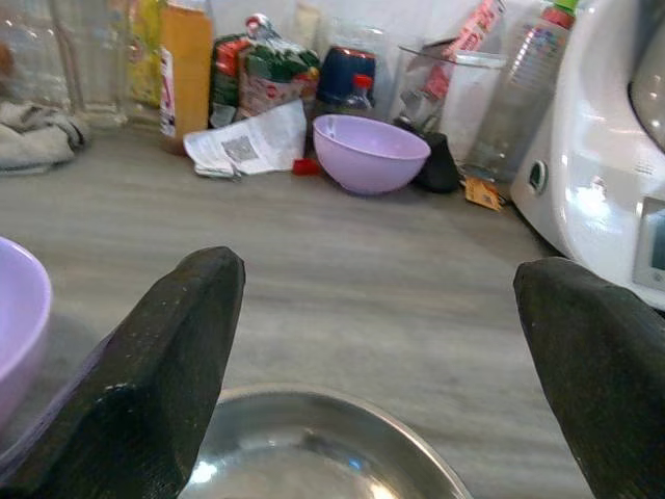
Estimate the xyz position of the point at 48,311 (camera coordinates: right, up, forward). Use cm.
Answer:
(-11.6, -2.8, 17.1)

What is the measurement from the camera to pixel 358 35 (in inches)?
22.92

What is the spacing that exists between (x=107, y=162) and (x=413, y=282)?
0.338 meters

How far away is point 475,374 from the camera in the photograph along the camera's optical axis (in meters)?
0.289

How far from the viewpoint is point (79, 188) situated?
39.1cm

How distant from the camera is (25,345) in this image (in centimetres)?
15.1

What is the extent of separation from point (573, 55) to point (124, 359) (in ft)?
1.705

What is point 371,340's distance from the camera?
29.7 cm

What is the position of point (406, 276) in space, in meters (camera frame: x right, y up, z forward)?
(0.065, -0.029, 0.377)

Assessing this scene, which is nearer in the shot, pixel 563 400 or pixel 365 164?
pixel 563 400

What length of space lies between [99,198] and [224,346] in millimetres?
356

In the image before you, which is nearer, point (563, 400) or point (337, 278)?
point (563, 400)

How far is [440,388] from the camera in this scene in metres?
0.273

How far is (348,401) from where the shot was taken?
209 mm

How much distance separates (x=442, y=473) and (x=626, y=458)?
14.1 cm

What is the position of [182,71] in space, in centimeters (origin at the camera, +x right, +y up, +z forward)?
(-16.2, 18.4, 45.4)

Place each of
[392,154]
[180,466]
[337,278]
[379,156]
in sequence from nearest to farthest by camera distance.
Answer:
[180,466], [337,278], [379,156], [392,154]

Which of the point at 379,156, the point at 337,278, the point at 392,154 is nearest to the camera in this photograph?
the point at 337,278

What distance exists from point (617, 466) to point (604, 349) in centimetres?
1.8

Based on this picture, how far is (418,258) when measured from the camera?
0.407 m

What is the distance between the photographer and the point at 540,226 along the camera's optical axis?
47.3 centimetres

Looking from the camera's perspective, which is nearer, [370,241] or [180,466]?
[180,466]

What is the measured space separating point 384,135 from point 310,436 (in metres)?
0.432
